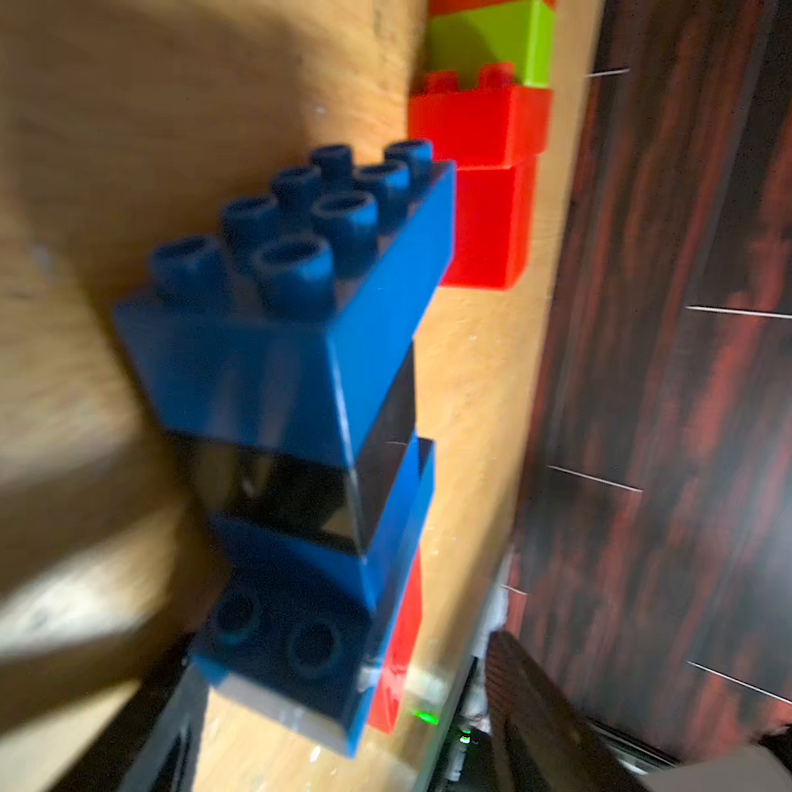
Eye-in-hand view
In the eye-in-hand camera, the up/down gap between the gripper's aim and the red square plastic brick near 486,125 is 10 cm up.
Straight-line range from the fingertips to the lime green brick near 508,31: 16 cm.
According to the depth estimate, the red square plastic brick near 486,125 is 13 cm from the camera.
